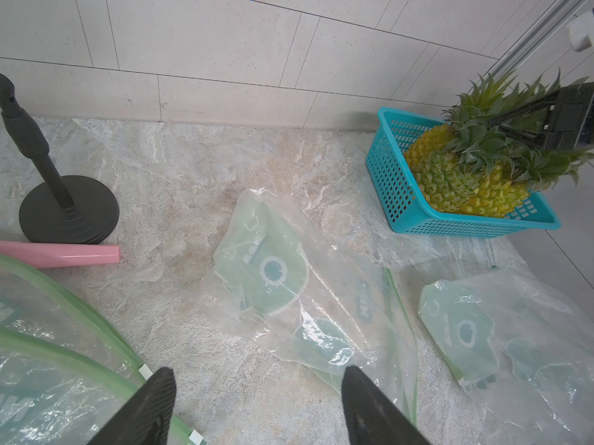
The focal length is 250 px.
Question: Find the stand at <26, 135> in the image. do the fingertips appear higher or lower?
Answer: lower

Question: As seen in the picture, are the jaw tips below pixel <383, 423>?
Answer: no

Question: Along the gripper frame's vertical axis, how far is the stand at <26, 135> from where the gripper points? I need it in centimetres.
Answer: up by 5.9

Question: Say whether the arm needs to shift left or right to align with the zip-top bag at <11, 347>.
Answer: left

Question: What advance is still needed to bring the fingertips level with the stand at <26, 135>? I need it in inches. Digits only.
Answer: 7.4

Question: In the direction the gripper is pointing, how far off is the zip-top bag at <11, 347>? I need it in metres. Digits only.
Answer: 0.065

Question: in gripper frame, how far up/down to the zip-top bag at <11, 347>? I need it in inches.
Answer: down by 2.5

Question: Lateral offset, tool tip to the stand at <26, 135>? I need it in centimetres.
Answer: left by 22.2

